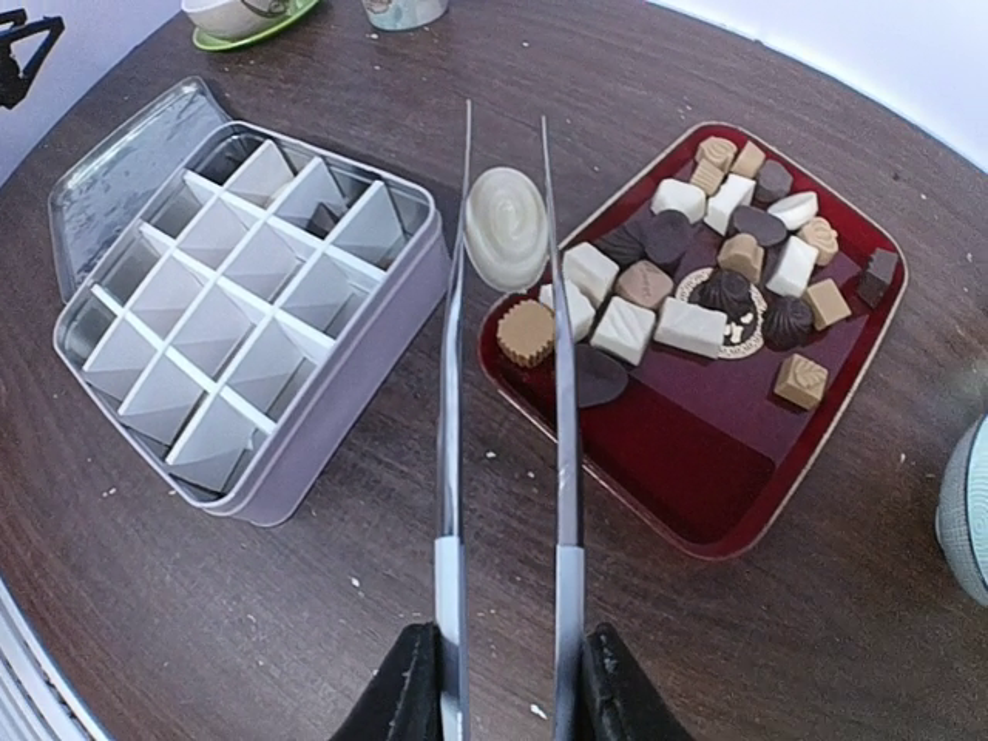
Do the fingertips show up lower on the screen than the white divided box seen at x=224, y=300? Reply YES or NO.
YES
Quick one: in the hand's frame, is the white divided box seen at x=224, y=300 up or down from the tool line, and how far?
19 millimeters up
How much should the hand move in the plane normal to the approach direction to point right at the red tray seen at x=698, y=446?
94 millimeters right, 47 millimeters down
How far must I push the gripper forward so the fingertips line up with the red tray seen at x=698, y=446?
144 millimeters
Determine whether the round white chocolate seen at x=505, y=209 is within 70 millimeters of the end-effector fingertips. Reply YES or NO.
NO
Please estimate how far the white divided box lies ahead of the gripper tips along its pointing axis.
179 millimeters
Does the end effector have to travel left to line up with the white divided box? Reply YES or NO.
YES
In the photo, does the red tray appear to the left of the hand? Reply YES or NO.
NO
